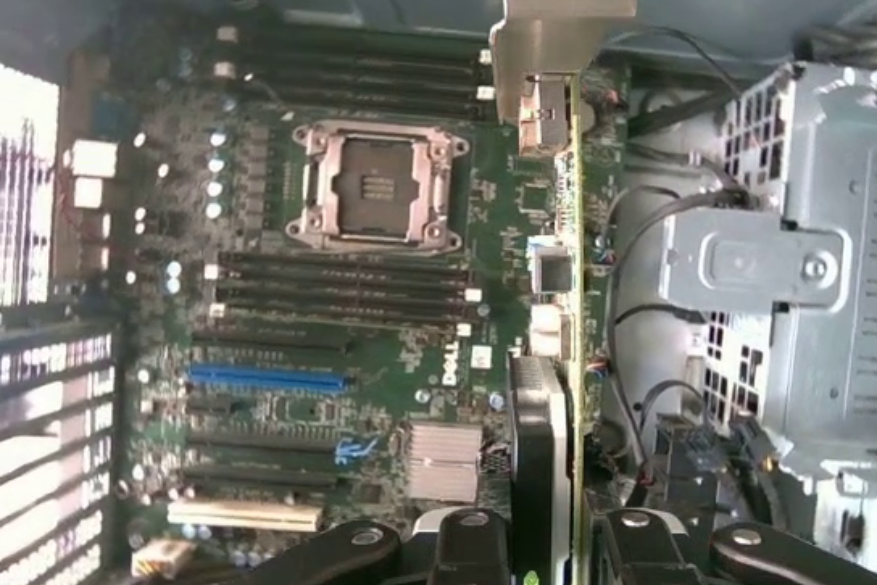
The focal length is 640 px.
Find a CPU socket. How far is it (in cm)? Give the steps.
Location: (378, 178)
Edges: (305, 183), (448, 193)
Apparent size = sqrt((448 - 305)^2 + (193 - 183)^2) = 143 px
Physical size: about 8.3 cm
Depth = focal length * physical size / apparent size = 640 * 8.3 / 143 = 37.1 cm
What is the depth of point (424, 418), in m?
0.379
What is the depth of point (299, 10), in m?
0.359
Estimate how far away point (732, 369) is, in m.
0.347
